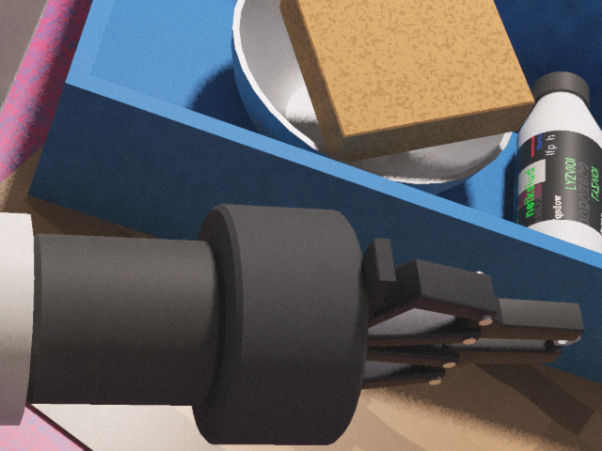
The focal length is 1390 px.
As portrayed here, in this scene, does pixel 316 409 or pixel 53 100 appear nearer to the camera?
pixel 316 409

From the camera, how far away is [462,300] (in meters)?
0.457

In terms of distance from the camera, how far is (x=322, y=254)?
443 mm

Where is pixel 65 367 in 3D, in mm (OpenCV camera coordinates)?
(-73, 44, 428)

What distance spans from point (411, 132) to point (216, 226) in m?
0.168

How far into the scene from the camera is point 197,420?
477mm

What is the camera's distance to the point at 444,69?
2.014ft

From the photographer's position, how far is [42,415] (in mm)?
547

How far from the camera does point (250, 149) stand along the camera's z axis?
565mm

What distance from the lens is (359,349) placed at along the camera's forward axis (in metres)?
0.438

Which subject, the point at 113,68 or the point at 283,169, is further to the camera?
the point at 113,68

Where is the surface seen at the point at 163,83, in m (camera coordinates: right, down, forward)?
(-0.066, -0.068, 0.668)

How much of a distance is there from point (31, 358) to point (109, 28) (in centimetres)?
28.5

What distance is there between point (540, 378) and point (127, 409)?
0.201m

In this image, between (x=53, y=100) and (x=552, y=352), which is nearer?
(x=552, y=352)

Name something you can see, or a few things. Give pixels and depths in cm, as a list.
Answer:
- bottle [560,163]: 67.0 cm

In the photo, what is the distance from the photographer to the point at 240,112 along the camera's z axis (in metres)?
0.674

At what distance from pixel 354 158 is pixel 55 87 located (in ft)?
0.483
